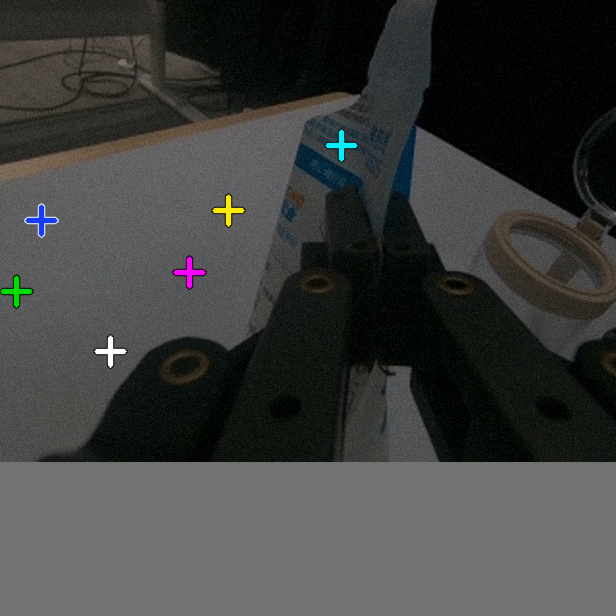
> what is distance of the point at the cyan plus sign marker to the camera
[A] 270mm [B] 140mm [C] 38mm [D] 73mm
B
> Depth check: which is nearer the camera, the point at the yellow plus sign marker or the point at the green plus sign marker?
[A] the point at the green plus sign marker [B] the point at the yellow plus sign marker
A
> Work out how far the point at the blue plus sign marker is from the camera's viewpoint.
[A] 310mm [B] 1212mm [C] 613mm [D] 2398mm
A
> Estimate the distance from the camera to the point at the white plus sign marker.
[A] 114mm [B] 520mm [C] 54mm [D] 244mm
D
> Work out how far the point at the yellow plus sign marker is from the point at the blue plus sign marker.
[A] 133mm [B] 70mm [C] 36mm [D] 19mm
A
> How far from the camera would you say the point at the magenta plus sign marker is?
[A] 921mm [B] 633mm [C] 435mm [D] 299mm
D
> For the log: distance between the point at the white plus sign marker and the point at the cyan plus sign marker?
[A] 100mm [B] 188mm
B
